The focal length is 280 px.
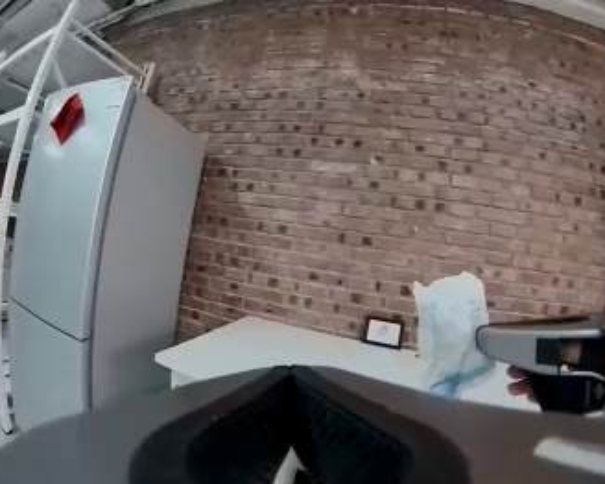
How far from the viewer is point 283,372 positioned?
0.10 m

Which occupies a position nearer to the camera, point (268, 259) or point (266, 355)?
point (266, 355)

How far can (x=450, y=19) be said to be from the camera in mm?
1109

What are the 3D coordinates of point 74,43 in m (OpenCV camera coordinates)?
(-1.059, -0.927, 0.891)

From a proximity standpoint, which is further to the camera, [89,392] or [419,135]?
[419,135]

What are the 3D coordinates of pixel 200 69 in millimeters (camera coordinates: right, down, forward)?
(-579, -987, 1371)

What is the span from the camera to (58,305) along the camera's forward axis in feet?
2.30

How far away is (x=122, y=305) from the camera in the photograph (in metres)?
0.86

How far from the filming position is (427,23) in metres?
1.13

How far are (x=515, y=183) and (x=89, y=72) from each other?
2.19 m

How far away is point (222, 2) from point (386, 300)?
1.98m

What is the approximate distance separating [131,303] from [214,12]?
5.761 ft

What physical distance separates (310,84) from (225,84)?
464 millimetres

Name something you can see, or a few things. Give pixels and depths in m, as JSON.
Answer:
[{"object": "pale wad", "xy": [456, 329], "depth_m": 0.207}]

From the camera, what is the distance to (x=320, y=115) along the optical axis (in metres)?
1.21

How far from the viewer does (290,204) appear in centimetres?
120.8

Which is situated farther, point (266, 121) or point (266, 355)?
point (266, 121)

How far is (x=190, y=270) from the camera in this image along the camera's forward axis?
1286mm
